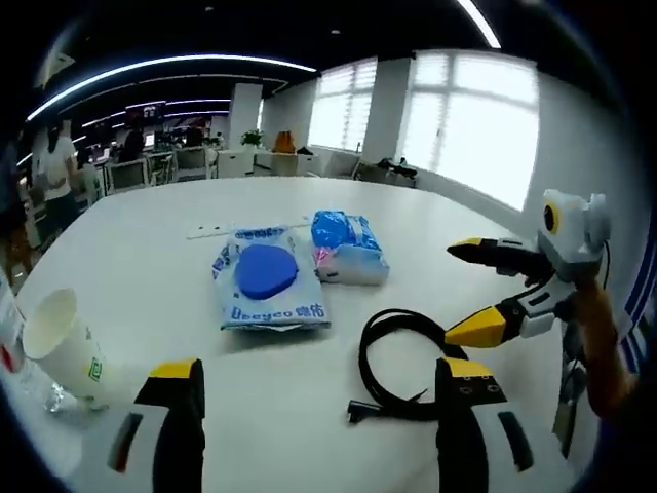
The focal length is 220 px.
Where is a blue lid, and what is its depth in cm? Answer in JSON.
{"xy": [269, 277], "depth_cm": 25.1}
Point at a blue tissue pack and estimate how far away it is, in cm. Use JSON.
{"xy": [347, 244], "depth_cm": 28.7}
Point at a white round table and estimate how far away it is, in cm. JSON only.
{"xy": [144, 221], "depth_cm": 36.3}
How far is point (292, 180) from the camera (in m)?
0.915
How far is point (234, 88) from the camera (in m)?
3.487
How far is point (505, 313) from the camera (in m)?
0.118
